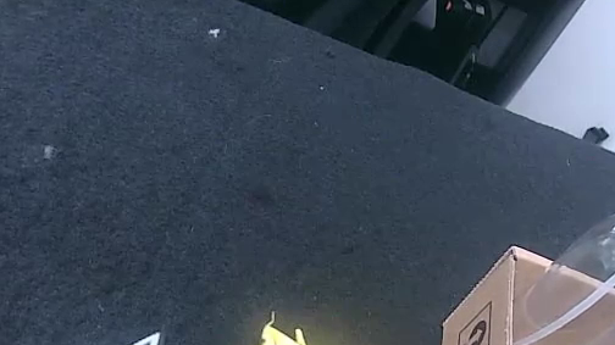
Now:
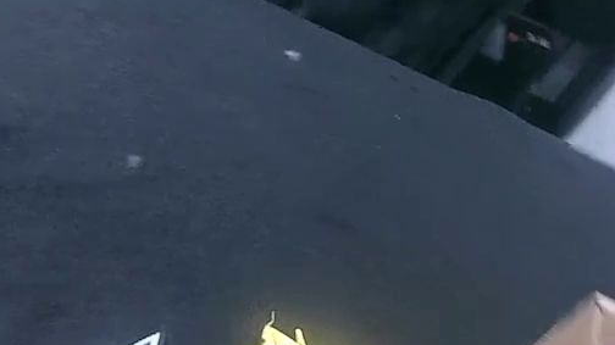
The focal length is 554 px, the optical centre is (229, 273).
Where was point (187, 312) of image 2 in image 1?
[120, 298]
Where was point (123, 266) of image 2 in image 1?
[52, 257]
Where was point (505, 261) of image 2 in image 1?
[433, 224]
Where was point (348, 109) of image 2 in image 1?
[276, 85]
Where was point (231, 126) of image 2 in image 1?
[158, 109]
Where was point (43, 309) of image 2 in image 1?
out of view
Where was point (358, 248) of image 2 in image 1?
[290, 222]
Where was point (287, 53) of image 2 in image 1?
[212, 31]
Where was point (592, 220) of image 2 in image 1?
[516, 178]
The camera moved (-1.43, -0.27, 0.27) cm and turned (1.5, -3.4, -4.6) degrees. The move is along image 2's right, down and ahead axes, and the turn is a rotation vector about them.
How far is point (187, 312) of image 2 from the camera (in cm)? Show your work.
Same point in image 1: (120, 298)
Lens distortion: small
Corrected for the turn = (120, 298) rotated by (-1.5, 3.4, 4.6) degrees = (151, 305)
Parallax in x = 151 - 187 = -36 px
Pixels from centre = 151 - 229 = -78 px
Depth = (focal length * move right - pixels from centre * move ahead) / parallax = (554 * (-1.43) - (-78) * 0.27) / (-36) = (-792.22 - (-21.06)) / (-36) = -771.16 / (-36) = 21.4 cm
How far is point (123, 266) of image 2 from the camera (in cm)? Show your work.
Same point in image 1: (52, 257)
Lens distortion: small
Corrected for the turn = (52, 257) rotated by (-1.5, 3.4, 4.6) degrees = (89, 259)
Parallax in x = 89 - 123 = -34 px
Pixels from centre = 89 - 229 = -140 px
Depth = (focal length * move right - pixels from centre * move ahead) / parallax = (554 * (-1.43) - (-140) * 0.27) / (-34) = (-792.22 - (-37.8)) / (-34) = -754.42 / (-34) = 22.2 cm
